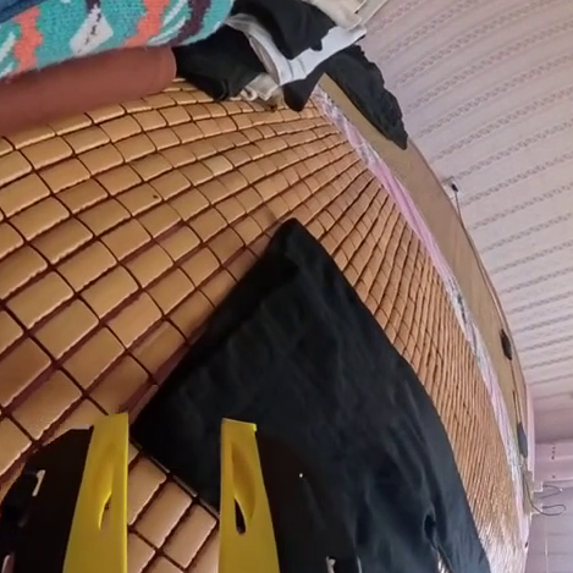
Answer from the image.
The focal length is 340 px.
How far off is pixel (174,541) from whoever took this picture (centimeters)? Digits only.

17.1

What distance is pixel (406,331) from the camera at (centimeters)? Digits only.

58.3

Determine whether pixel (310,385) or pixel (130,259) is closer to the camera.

pixel (130,259)

